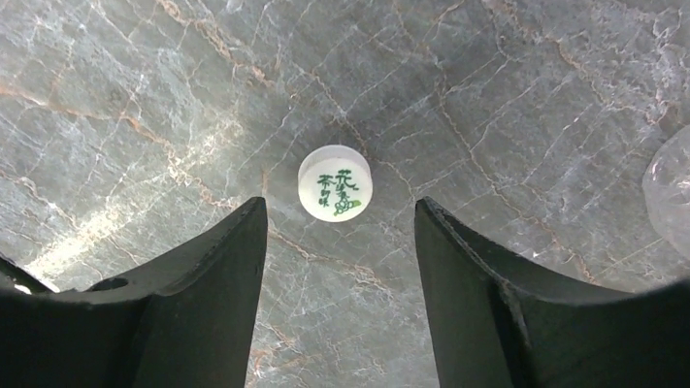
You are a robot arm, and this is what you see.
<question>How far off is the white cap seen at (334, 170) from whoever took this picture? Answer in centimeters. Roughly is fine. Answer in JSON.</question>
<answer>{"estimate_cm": 16}</answer>
